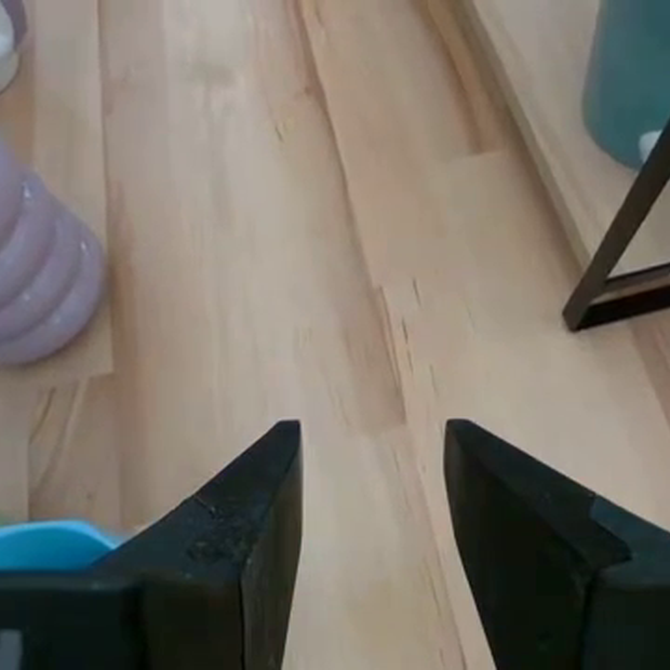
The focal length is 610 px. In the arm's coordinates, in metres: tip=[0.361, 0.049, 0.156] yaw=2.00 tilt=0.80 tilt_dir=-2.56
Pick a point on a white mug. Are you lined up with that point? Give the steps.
White mug: at (631, 93)
Where the gripper would land if lowered straight down: (408, 545)
Offset right in the image ~ 0.099 m
Offset up in the image ~ 0.159 m
Image right, in the arm's axes = (cos(yaw), sin(yaw)) = (cos(2.00), sin(2.00)) = (-0.416, 0.909)
Image up, in the arm's axes = (-sin(yaw), cos(yaw)) = (-0.909, -0.416)
Move = offset right * image right + offset up * image up = 0.099 * (-0.416, 0.909) + 0.159 * (-0.909, -0.416) = (-0.186, 0.024) m
New position = tip + move = (0.361, 0.049) + (-0.186, 0.024) = (0.175, 0.073) m
Length of the move = sqrt((-0.186)**2 + 0.024**2) = 0.188 m
Lined up (within 0.02 m)? 0.188 >= 0.02, so no
